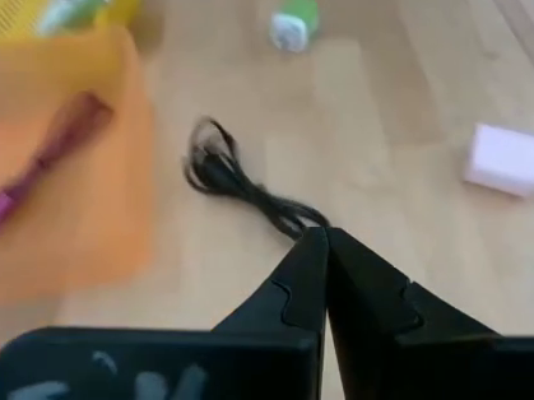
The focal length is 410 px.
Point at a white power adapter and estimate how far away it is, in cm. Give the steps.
Pixel: (510, 168)
Edges: (507, 193), (522, 132)
Size in the image = sqrt((522 - 507)^2 + (193 - 132)^2) = 63 px
Actual size ≈ 4.4 cm
Distance from the camera = focal length * actual size / size in the image = 410 * 4.4 / 63 = 28.6 cm
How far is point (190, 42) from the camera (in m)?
0.396
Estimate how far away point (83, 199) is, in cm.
30.5
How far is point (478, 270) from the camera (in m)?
0.257
